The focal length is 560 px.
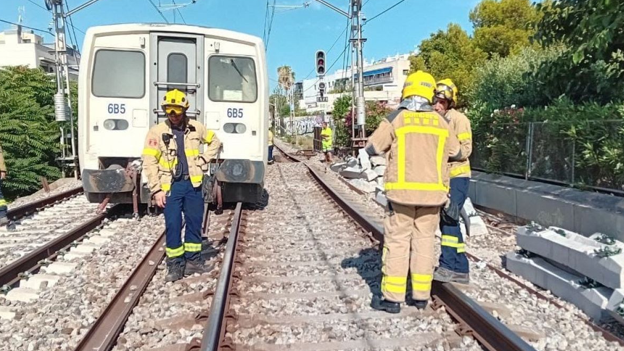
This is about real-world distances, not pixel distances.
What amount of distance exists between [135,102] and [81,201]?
4212 millimetres

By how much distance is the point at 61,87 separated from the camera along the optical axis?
709 inches

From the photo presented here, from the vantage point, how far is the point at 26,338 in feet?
14.9

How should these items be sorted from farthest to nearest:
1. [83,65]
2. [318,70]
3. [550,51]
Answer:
[318,70], [550,51], [83,65]

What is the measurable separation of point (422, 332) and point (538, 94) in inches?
398

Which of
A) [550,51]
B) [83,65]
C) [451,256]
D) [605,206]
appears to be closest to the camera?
[451,256]

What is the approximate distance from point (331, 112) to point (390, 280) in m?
28.8

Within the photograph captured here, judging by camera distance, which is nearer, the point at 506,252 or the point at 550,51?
the point at 506,252

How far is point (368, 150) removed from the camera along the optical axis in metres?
4.62

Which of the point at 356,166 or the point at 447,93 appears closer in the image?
the point at 447,93

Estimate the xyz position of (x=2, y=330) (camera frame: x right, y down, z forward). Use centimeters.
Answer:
(-256, 128, 476)

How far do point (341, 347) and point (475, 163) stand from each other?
31.0ft

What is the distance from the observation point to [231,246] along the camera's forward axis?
21.8 ft

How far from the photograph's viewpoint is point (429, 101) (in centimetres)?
464

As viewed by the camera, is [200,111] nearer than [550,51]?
Yes

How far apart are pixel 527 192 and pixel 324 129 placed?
17656 millimetres

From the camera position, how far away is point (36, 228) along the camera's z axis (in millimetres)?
9364

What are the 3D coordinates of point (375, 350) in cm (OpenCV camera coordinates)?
(44, 122, 393)

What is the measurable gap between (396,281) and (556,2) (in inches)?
236

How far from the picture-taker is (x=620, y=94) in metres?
10.8

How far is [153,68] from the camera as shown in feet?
31.2

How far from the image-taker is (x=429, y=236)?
453cm

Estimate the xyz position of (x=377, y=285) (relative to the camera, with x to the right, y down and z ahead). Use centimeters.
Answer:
(64, 106, 541)
